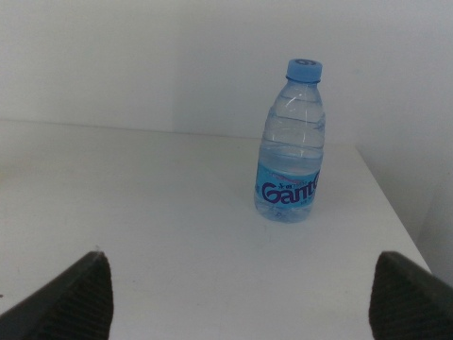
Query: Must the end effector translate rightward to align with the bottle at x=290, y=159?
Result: yes
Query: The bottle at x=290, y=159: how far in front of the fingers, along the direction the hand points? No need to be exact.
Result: 29 centimeters
